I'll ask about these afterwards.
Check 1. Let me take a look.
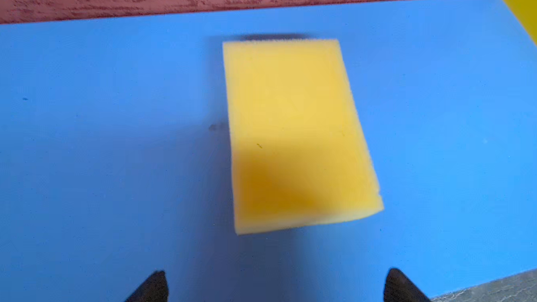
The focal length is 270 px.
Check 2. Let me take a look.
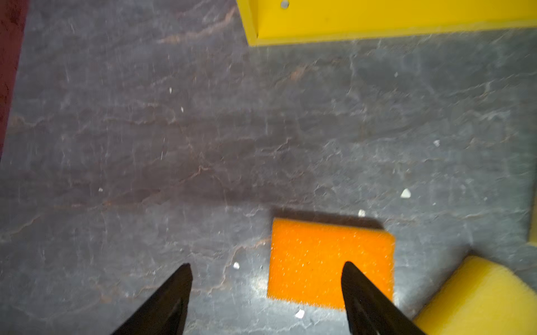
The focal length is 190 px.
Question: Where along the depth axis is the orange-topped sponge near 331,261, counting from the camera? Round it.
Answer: Around 0.18 meters

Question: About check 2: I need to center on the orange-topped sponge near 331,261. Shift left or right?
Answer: Right

